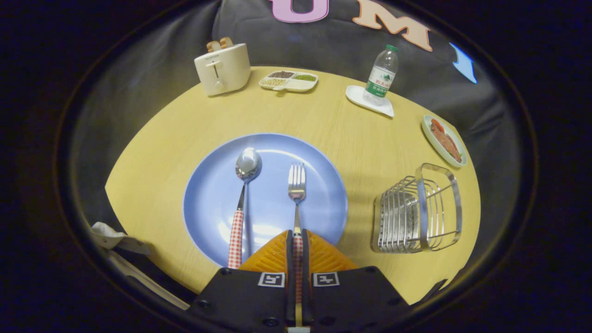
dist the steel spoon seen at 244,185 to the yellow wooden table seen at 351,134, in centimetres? 22.2cm
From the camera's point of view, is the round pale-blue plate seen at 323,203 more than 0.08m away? yep
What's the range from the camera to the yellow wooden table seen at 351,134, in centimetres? 27.7cm
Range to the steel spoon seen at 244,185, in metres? 0.197m
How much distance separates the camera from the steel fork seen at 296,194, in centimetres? 19.1cm
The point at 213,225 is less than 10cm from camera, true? nope
